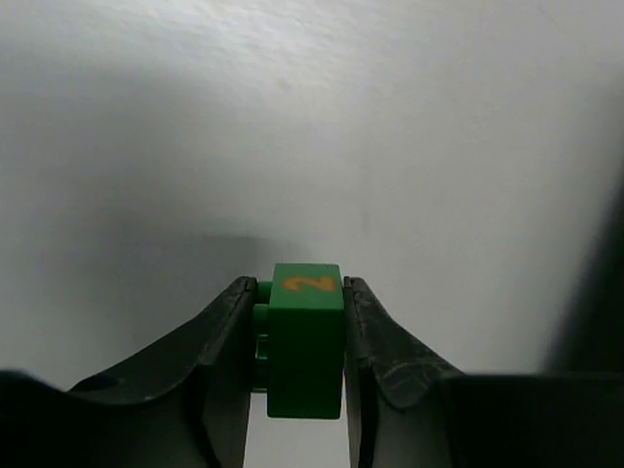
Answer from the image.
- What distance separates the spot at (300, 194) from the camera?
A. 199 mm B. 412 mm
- A
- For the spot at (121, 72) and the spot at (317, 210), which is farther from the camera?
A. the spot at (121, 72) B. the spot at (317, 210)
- B
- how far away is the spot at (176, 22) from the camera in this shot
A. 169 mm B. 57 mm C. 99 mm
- A
